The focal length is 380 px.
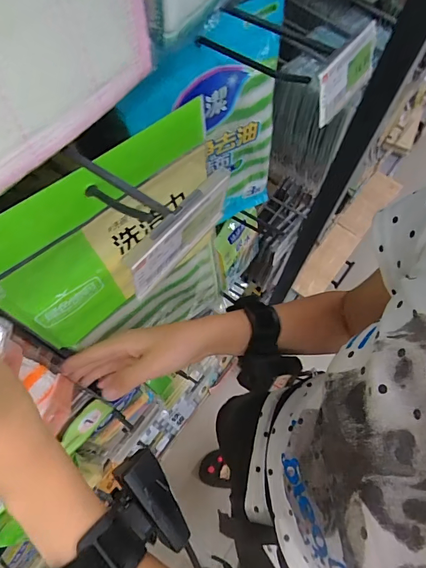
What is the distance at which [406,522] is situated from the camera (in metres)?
0.208

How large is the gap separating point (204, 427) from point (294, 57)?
1.137 meters

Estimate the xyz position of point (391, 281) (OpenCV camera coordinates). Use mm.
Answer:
(149, -2, 317)

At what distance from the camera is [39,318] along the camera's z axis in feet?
0.990

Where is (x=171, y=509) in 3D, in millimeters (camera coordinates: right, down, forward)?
(-31, 166, 281)

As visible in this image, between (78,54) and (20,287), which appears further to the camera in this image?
(20,287)

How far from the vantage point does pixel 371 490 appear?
0.230 meters

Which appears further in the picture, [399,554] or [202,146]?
[202,146]

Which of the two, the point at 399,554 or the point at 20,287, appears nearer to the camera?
the point at 399,554

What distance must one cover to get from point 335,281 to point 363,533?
116.9 centimetres

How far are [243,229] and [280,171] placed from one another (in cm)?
13.0

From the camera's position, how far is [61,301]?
30.3 cm

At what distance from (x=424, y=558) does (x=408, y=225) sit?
21.8 cm

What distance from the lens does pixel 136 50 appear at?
22.6 cm

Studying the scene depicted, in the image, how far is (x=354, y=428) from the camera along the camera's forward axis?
257 millimetres

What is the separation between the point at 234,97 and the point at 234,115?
23mm

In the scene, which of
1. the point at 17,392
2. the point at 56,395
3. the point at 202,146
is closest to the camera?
the point at 17,392

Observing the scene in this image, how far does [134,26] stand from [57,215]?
121 millimetres

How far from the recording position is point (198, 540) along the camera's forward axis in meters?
1.149

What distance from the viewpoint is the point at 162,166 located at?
291 mm

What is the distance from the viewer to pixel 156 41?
0.872 ft

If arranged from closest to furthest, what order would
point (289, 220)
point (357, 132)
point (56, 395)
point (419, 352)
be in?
1. point (419, 352)
2. point (56, 395)
3. point (357, 132)
4. point (289, 220)

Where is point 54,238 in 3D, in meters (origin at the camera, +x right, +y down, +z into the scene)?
(-0.109, -0.031, 0.261)
